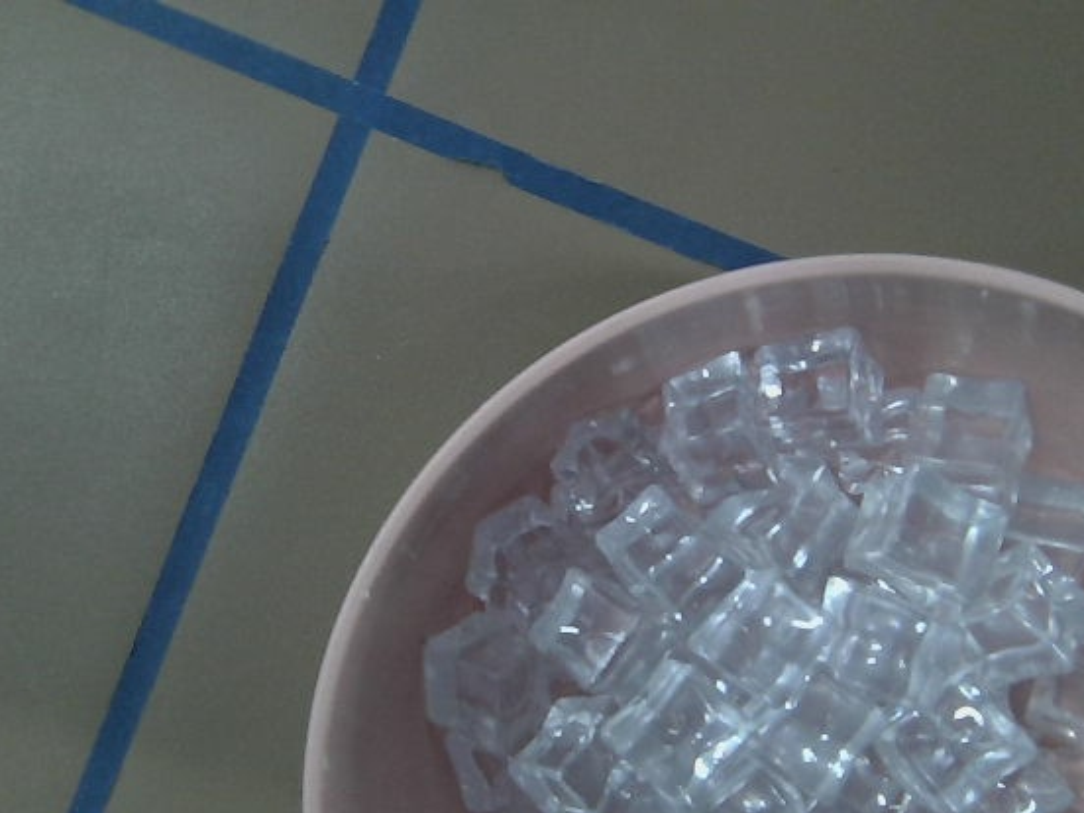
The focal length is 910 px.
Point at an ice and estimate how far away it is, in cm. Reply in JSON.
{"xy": [971, 423], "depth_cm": 19.9}
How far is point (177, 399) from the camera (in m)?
0.26
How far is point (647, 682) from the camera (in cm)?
20.5
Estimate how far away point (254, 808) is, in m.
0.27
